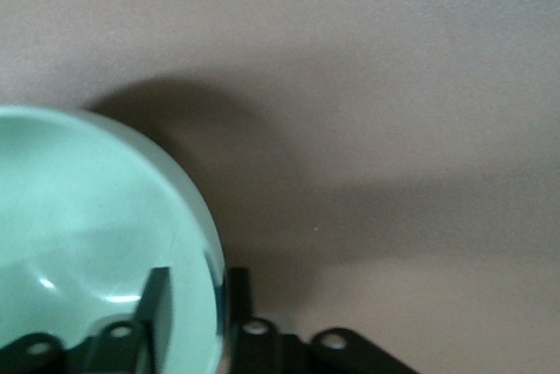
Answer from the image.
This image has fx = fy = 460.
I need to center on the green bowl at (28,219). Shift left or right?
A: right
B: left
B: left
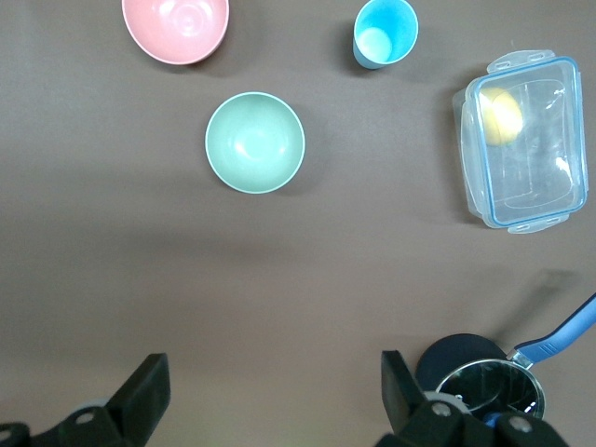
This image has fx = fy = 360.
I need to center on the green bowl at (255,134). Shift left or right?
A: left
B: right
A: left
